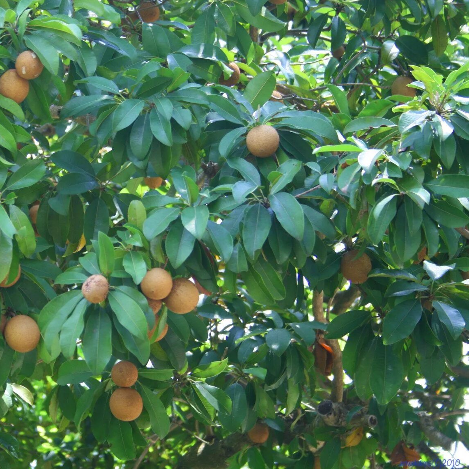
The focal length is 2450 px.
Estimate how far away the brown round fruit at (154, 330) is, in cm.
434.4
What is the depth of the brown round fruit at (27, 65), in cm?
436.5
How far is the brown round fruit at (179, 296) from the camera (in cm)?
426.3
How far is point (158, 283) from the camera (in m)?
4.217
